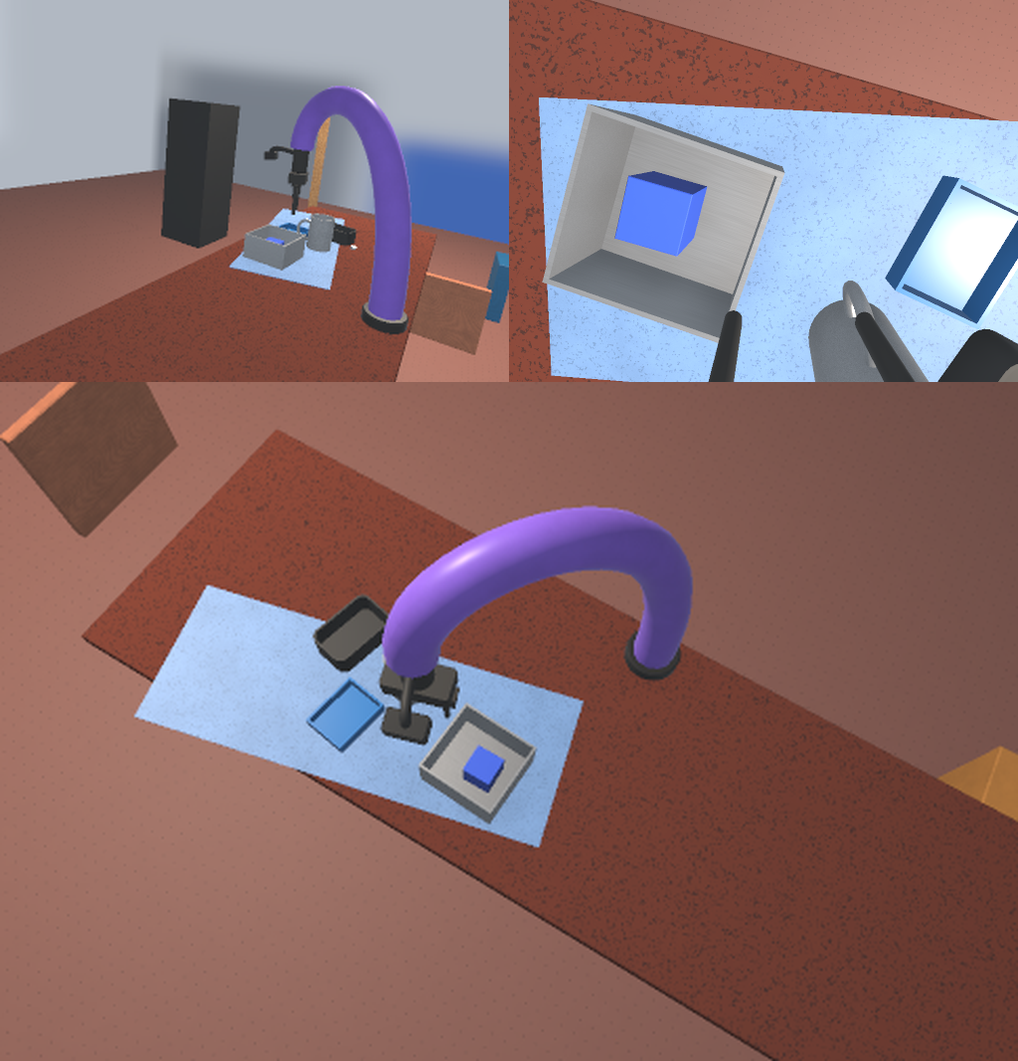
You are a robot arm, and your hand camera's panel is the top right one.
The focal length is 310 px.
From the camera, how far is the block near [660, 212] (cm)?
21 cm

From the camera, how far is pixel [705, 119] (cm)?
25 cm

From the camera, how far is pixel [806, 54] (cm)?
112 cm

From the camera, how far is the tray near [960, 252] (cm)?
25 cm

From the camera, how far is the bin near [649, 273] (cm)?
25 cm

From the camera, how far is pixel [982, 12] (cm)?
107 cm

